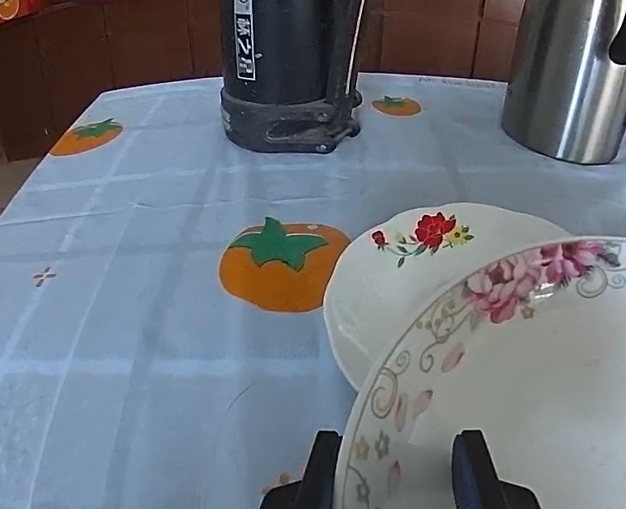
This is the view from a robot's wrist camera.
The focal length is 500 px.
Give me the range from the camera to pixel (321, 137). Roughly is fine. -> 0.43 m
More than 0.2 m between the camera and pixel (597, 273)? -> Nope
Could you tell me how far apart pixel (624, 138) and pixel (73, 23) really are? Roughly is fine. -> 2.25 m
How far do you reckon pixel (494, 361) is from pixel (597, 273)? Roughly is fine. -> 0.05 m
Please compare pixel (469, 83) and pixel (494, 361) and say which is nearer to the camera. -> Pixel (494, 361)
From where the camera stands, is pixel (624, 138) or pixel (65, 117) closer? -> Pixel (624, 138)
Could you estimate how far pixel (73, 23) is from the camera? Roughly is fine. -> 1.91 m
